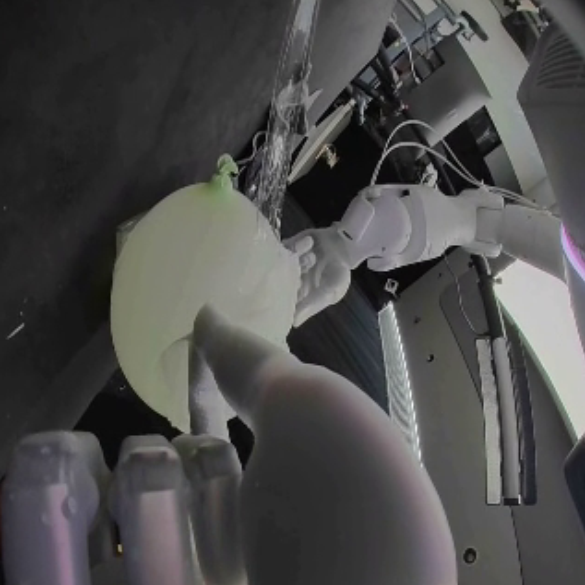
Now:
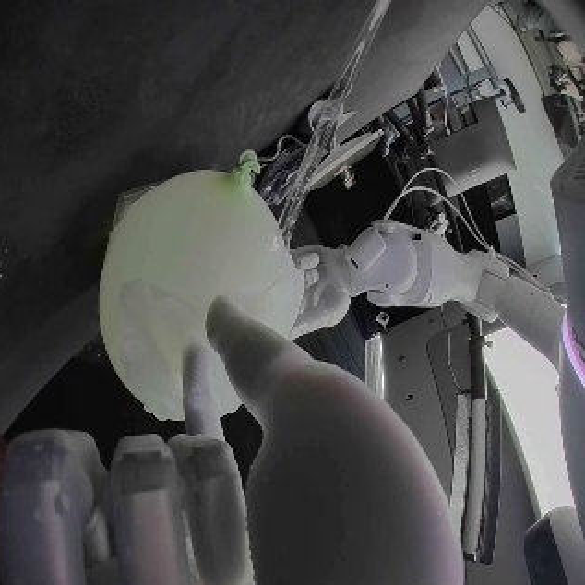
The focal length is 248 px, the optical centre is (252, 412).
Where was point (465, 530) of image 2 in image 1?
[506, 476]
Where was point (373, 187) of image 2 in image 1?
[357, 158]
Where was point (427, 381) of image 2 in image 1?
[445, 336]
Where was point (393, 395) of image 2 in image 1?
[414, 361]
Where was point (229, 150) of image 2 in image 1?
[208, 161]
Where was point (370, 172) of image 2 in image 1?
[350, 144]
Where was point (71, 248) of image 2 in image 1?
[81, 288]
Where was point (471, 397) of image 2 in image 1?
[490, 339]
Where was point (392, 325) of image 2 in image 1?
[401, 290]
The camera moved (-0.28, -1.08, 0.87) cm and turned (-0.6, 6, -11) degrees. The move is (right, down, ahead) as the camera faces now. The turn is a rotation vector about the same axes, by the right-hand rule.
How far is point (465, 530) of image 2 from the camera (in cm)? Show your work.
Match in image 1: (506, 476)
Lens distortion: too large to triangulate
Depth by eye ≈ 48.5 cm
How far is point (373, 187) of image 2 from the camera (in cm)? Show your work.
Match in image 1: (357, 158)
Lens distortion: too large to triangulate
Depth by eye ≈ 178.8 cm
